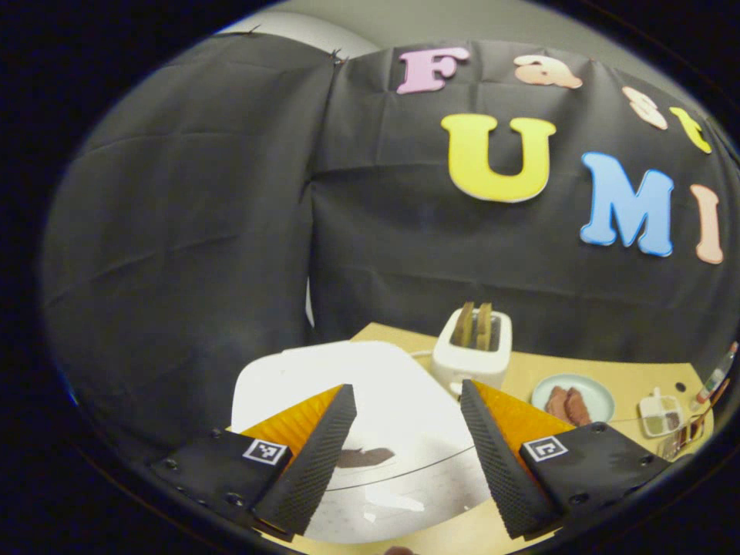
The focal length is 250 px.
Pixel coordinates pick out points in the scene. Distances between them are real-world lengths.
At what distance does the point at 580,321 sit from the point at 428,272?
1.756 ft

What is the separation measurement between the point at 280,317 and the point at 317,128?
2.796ft

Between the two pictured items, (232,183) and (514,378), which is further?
(232,183)

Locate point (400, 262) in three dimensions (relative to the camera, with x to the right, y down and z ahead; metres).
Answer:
(0.096, -0.054, 0.775)

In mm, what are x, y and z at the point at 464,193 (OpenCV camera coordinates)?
(260, -271, 621)

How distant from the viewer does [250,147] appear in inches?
25.44

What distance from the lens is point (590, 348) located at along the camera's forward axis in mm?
536

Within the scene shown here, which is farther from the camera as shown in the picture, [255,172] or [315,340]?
[315,340]

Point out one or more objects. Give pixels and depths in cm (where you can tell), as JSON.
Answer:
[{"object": "white toaster", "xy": [472, 351], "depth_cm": 38.7}, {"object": "pale plate", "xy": [599, 393]}, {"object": "bottle", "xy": [714, 378]}, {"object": "small white divided dish", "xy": [660, 415]}, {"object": "wooden table", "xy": [526, 370], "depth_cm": 55.3}, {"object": "white rice cooker", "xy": [341, 370]}]

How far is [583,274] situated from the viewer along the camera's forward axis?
51.4 centimetres

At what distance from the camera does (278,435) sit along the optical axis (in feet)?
0.278

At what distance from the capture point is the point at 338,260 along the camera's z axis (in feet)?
2.896

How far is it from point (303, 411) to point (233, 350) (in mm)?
764

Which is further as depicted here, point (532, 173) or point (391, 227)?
point (391, 227)

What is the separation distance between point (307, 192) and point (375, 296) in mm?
512

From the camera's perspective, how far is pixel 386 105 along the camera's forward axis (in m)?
0.653

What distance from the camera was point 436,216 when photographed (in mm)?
678

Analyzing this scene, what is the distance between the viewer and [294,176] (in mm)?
806
